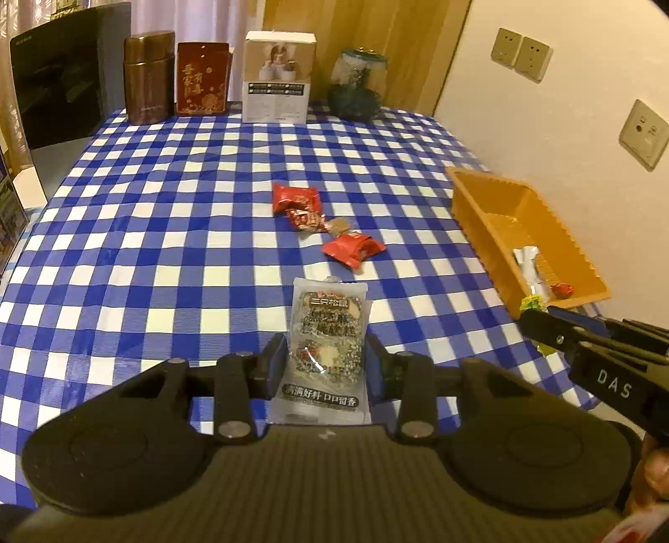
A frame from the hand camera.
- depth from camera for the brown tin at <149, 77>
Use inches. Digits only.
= 18.2
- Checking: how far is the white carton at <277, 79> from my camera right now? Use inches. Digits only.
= 20.7
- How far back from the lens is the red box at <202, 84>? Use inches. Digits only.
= 20.6
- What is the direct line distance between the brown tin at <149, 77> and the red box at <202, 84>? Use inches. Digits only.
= 4.5
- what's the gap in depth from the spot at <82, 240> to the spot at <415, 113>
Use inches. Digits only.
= 19.2
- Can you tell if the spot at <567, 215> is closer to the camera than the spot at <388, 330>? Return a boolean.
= False
